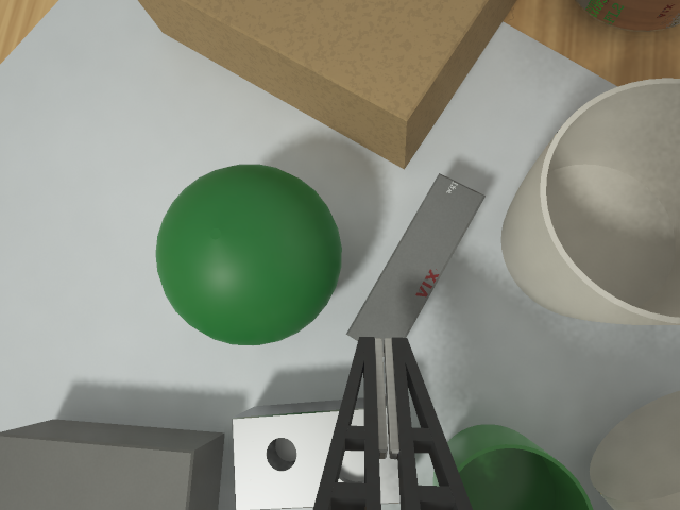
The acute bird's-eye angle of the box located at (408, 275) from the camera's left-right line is 59°.
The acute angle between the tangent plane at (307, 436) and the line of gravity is 90°.
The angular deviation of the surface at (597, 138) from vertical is 3°.
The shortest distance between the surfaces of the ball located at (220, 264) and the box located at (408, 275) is 12 mm.
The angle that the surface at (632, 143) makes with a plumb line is 4°.
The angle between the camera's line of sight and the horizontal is 77°.
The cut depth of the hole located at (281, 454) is 12 mm.
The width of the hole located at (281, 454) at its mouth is 11 mm.
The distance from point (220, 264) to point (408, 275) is 69 mm.
